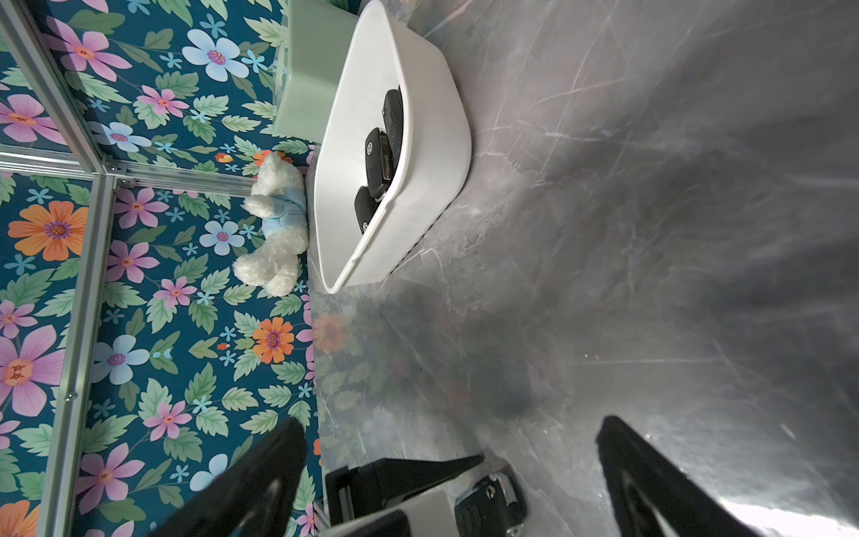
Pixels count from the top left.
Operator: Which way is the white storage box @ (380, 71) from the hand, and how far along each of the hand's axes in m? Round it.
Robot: 0.06 m left; 0.11 m up; 0.27 m forward
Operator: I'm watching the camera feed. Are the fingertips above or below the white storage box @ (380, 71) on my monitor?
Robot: below
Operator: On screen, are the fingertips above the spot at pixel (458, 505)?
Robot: yes
